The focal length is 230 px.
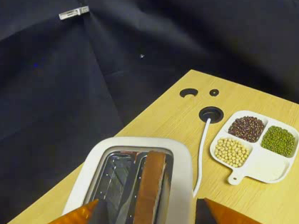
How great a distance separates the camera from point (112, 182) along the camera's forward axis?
0.778 feet

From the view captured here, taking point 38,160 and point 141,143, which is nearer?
point 141,143

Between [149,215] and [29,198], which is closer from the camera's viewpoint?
[149,215]

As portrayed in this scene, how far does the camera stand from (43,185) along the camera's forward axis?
84.2cm

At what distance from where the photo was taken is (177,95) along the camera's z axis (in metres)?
0.604

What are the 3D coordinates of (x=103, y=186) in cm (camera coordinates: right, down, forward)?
(-5.0, 9.1, 23.4)

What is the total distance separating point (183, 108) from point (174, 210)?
385mm

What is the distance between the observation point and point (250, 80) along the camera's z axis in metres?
0.597

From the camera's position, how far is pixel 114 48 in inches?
33.38

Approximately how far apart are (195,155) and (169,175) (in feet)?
0.723

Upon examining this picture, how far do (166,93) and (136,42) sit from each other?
295 millimetres

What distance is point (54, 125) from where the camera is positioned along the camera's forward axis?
0.835 m

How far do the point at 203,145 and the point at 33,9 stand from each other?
0.691m

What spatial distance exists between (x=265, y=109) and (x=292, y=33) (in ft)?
0.704

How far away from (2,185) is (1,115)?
315 mm

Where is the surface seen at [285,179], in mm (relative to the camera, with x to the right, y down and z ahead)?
(243, 138, 351)

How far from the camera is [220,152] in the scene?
16.35 inches

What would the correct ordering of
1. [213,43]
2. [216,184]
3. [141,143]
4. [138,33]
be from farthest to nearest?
[138,33]
[213,43]
[216,184]
[141,143]

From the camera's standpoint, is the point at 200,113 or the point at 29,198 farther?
the point at 29,198

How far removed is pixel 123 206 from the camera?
8.25 inches

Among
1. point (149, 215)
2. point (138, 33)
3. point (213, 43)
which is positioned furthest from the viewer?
point (138, 33)

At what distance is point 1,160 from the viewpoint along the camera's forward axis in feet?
2.322

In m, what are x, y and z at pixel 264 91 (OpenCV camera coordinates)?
(0.313, -0.064, 0.583)
